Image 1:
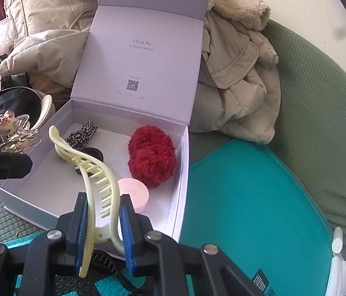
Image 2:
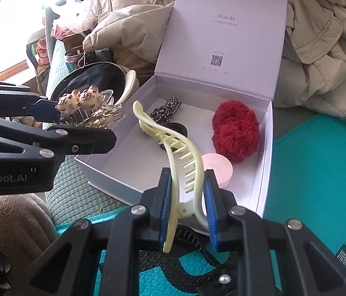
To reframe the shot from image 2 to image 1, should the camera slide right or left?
right
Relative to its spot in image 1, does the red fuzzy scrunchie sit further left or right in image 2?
right
